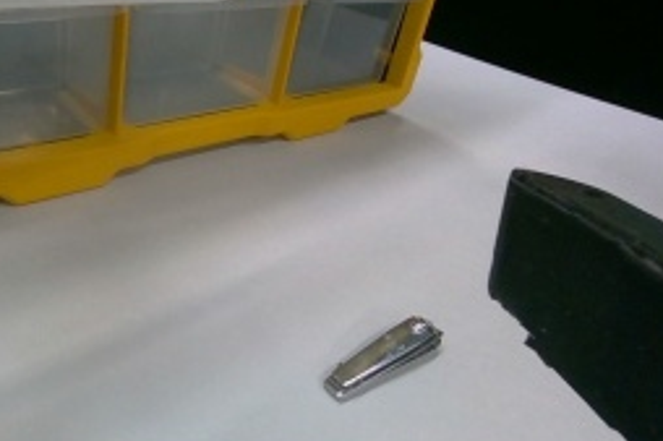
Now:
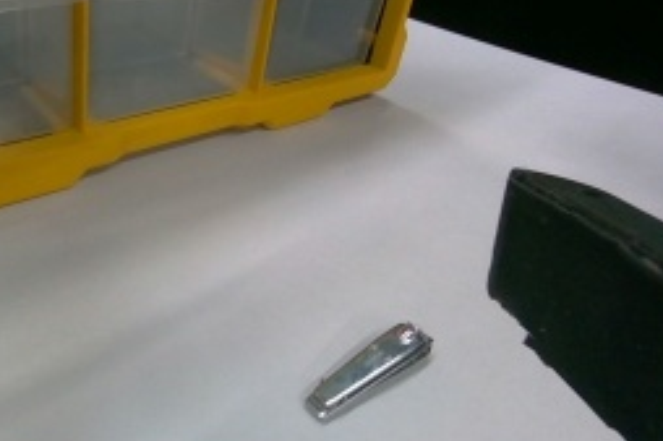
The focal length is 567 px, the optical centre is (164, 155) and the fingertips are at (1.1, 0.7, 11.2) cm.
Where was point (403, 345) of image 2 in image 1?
[415, 336]
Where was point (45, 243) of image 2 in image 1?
[80, 236]
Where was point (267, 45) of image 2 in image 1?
[289, 61]
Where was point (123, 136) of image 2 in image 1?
[153, 141]
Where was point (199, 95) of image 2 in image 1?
[224, 105]
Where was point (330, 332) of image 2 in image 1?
[346, 323]
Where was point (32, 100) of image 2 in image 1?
[69, 104]
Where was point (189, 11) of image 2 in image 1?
[215, 27]
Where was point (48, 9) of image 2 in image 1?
[89, 20]
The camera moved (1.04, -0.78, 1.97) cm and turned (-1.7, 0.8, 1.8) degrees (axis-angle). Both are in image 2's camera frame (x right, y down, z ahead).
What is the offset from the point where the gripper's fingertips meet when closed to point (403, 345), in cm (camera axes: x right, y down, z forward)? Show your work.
In image 1: (415, 336)
Lens distortion: small
With the camera's turn undone = (415, 336) rotated by (1.7, -0.8, -1.8) degrees = (409, 309)
Disparity in y = 309 − 345 = -36 px
Pixels from centre = 309 − 155 = 154 px
Depth = (focal length × move down − pixels from centre × move ahead) / disparity = (567 × (-0.78) − 154 × 1.97) / (-36) = (-442.26 − 303.38) / (-36) = -745.64 / (-36) = 20.7 cm
Right of the camera = (x − centre x) × depth / focal length = (403 − 164) × 20.7 / 567 = 8.7 cm
Down from the camera = (y − centre y) × depth / focal length = (345 − 155) × 20.7 / 567 = 6.9 cm
From the fingertips = (right, down, depth) − fingertips = (8.7, 6.9, 20.7) − (1.1, 0.7, 11.2) = (7.6, 6.2, 9.5) cm
Between the fingers? no
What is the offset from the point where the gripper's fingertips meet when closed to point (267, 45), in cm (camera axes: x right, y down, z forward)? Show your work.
In image 1: (289, 61)
Lens distortion: small
With the camera's turn undone = (289, 61) rotated by (1.7, -0.8, -1.8) degrees = (278, 40)
Disparity in x = 278 − 267 = 11 px
Pixels from centre = 278 − 164 = 114 px
Depth = (focal length × move right − pixels from centre × move ahead) / disparity = (567 × 1.04 − 114 × 1.97) / 11 = (589.68 − 224.58) / 11 = 365.1 / 11 = 33.2 cm
Right of the camera = (x − centre x) × depth / focal length = (267 − 164) × 33.2 / 567 = 6.0 cm
Down from the camera = (y − centre y) × depth / focal length = (45 − 155) × 33.2 / 567 = -6.4 cm
From the fingertips = (right, down, depth) − fingertips = (6.0, -6.4, 33.2) − (1.1, 0.7, 11.2) = (4.9, -7.1, 22.0) cm
Between the fingers? no
